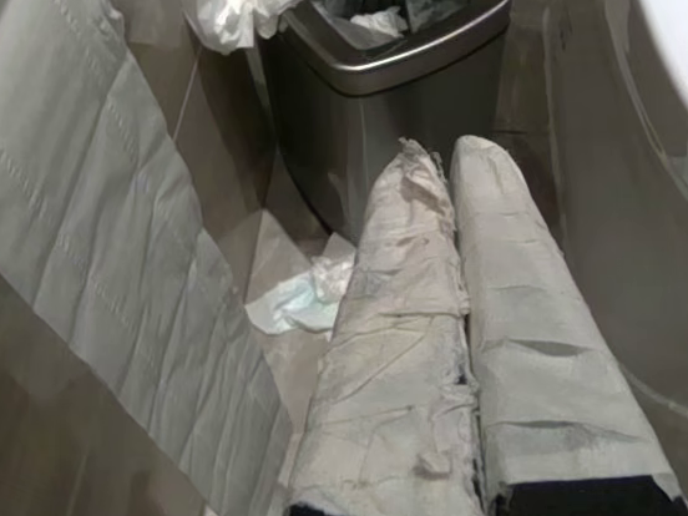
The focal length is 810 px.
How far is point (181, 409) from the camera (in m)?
0.376
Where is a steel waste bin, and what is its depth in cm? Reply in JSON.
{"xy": [380, 56], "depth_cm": 63.2}
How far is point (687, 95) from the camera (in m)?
0.443
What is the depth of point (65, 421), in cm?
46.1
